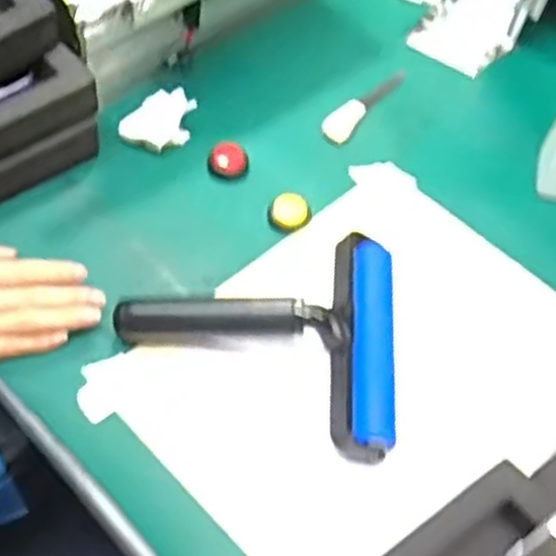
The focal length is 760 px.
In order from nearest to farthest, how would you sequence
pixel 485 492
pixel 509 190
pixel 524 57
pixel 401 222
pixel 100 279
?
pixel 485 492 < pixel 100 279 < pixel 401 222 < pixel 509 190 < pixel 524 57

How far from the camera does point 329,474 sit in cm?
47.9

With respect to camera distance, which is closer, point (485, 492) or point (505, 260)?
point (485, 492)

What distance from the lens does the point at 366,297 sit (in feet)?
1.736

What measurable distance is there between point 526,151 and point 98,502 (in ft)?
1.514

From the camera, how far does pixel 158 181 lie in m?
0.609

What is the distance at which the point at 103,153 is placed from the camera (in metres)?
0.611

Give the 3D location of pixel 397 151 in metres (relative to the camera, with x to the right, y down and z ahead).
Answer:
(0.091, -0.097, 0.666)

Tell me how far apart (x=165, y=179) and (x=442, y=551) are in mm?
348

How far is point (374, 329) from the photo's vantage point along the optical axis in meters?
0.518

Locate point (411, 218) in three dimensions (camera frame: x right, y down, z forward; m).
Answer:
(0.097, -0.041, 0.616)

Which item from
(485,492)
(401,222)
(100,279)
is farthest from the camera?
(401,222)

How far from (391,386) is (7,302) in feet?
0.837

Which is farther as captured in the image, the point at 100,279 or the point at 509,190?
the point at 509,190

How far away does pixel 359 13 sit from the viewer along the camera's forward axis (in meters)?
0.760

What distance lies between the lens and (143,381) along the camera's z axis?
49.5 centimetres

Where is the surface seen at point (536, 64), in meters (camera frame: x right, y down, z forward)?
(0.214, -0.176, 0.744)

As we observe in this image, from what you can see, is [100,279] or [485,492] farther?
[100,279]

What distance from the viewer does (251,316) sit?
49.0 centimetres

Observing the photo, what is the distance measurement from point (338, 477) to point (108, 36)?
0.380 meters

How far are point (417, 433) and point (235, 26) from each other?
1.326 ft

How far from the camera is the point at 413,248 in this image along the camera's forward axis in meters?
0.596

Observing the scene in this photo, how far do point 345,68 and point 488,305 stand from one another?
0.841ft
